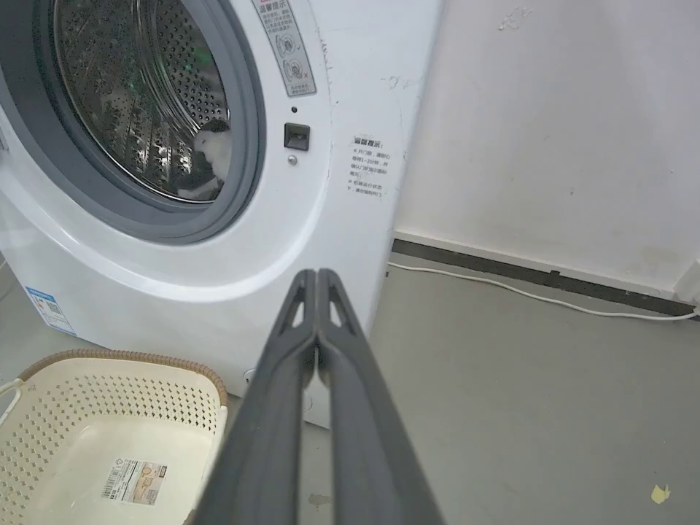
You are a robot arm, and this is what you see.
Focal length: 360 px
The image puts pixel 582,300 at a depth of 0.918 m.
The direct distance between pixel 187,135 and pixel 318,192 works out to 0.417 m.
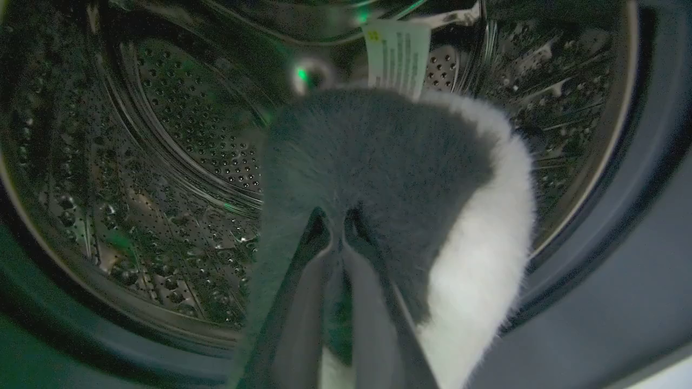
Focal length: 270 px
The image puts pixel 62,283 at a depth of 0.140 m.
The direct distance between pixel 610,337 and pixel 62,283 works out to 0.303 m.
